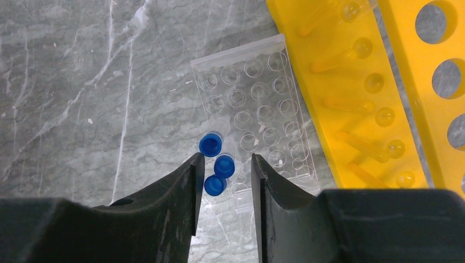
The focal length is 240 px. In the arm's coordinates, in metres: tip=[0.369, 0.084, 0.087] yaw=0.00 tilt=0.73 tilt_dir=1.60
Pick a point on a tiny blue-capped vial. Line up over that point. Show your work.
Tiny blue-capped vial: at (215, 184)
Where the gripper would land: (227, 160)
Error right in the image ≈ -0.007 m
Error up in the image ≈ -0.014 m
Image right, in the arm's axes = (cos(yaw), sin(yaw)) = (cos(0.00), sin(0.00)) = (1.000, 0.000)
Image up, in the arm's axes = (-sin(yaw), cos(yaw)) = (0.000, 1.000)
Move = error right × image right + error up × image up = -0.007 × (1.000, 0.000) + (-0.014) × (0.000, 1.000) = (-0.007, -0.014) m
Target = tip + move = (0.369, 0.084) + (-0.007, -0.014) = (0.362, 0.070) m
Distance to move = √((-0.007)² + (-0.014)²) = 0.016 m
Lined up before the move (within 0.02 m)? 0.016 < 0.02, so yes
